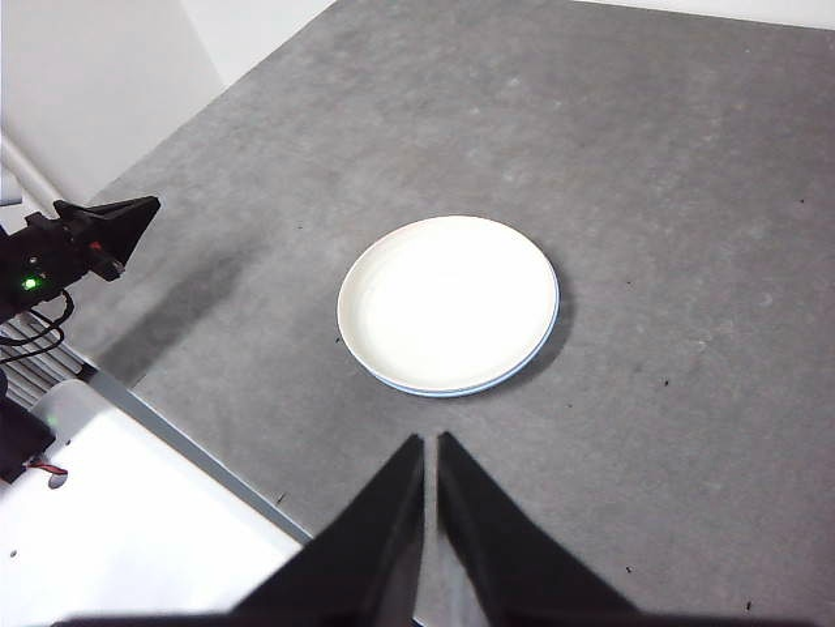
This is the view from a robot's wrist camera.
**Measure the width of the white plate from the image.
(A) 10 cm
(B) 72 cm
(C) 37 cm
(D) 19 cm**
D

